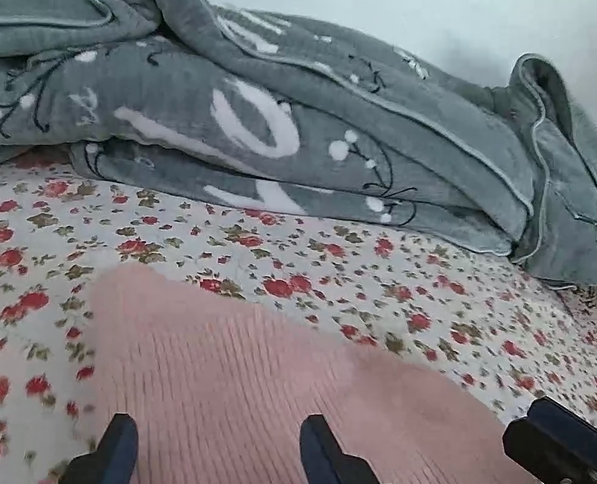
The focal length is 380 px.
**Question:** Which is closest to the camera between the spot at pixel 273,173 and the spot at pixel 72,130?
A: the spot at pixel 273,173
B: the spot at pixel 72,130
**Answer:** B

**Question:** Range to the spot at pixel 142,163?
A: 338 mm
B: 663 mm
C: 473 mm
D: 241 mm
**Answer:** A

**Question:** From where this photo was taken, how far away is the spot at pixel 194,83?
A: 311 mm
B: 159 mm
**Answer:** A

**Question:** What's the distance to the spot at pixel 503,226 from the camera position?
A: 512 mm
B: 253 mm
**Answer:** A

**Question:** Based on this photo, what's the distance between the spot at pixel 142,163 and the spot at pixel 24,302?
A: 342 mm
B: 186 mm
**Answer:** B

**Question:** distance camera the spot at pixel 165,122
A: 208 mm
B: 309 mm
C: 458 mm
**Answer:** B

**Question:** Where along the depth axis is the spot at pixel 24,302, counting from the camera?
A: 119 mm
B: 192 mm
**Answer:** B

**Question:** How far are the spot at pixel 273,173 and the spot at pixel 72,130 from each other?
A: 78 mm
B: 49 mm
C: 124 mm
D: 197 mm
**Answer:** D

